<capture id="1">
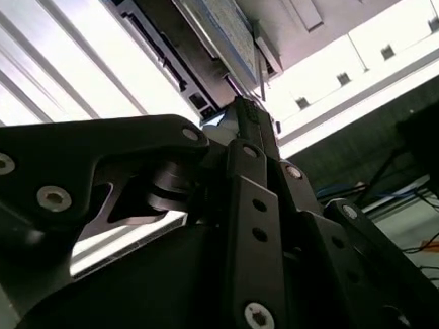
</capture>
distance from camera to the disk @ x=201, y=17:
177 mm.
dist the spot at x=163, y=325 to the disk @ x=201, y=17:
145 mm.
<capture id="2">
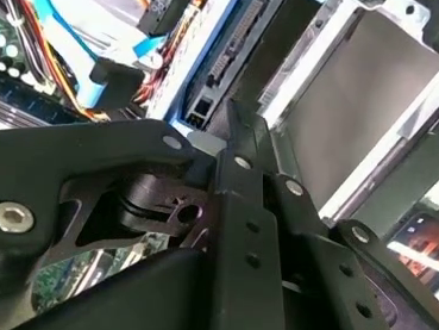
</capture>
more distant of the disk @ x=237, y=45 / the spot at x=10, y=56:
The spot at x=10, y=56.
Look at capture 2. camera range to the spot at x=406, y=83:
214 mm.
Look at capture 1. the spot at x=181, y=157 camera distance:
109 mm.
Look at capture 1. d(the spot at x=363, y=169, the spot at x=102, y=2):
1216 mm.
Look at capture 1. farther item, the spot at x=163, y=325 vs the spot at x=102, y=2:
The spot at x=102, y=2.
